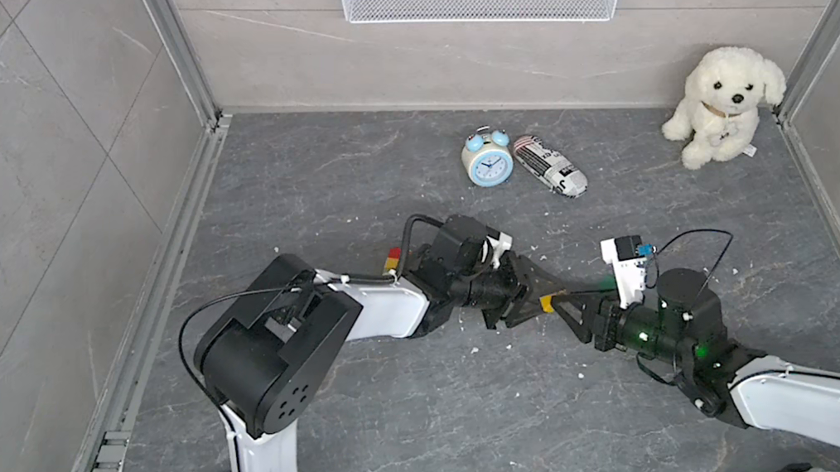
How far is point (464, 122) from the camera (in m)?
1.217
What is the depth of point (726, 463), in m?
0.813
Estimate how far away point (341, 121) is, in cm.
121.5
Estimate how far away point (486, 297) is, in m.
0.807
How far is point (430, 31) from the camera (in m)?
1.121
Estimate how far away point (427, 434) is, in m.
0.836
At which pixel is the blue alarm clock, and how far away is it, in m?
(488, 157), 1.062 m
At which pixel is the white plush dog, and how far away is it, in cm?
(718, 115), 106.1 cm
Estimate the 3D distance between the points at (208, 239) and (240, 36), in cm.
38.0
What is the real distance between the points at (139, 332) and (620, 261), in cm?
77.3
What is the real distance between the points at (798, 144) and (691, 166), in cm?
28.8
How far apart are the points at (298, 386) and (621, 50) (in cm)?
89.3
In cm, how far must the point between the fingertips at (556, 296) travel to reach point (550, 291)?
4.7
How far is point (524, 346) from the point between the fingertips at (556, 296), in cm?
9.9
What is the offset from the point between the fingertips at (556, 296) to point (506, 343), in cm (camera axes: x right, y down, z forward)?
-7.0, 7.9, 3.6
